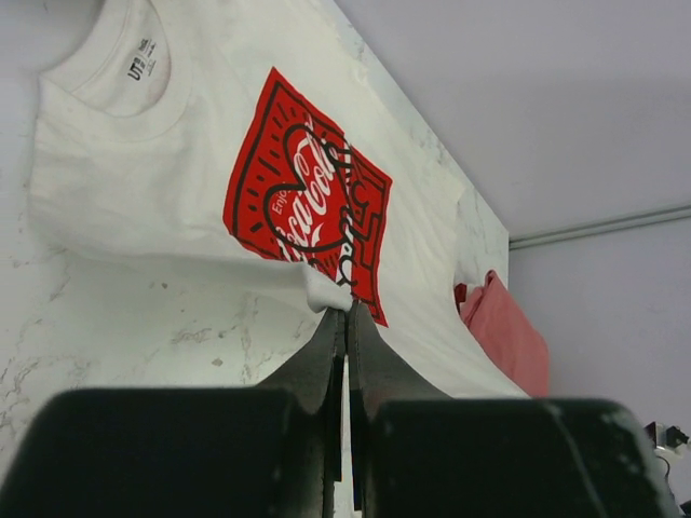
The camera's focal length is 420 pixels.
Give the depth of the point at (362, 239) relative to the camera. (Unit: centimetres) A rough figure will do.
59 centimetres, roughly.

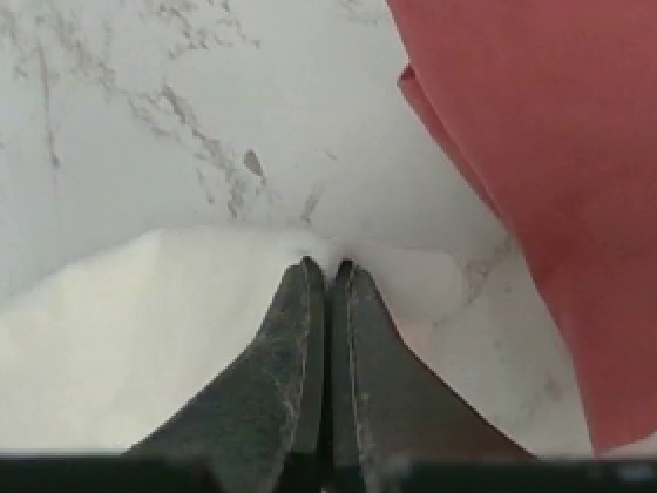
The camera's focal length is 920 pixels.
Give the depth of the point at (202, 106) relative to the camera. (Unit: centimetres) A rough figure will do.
45 centimetres, roughly.

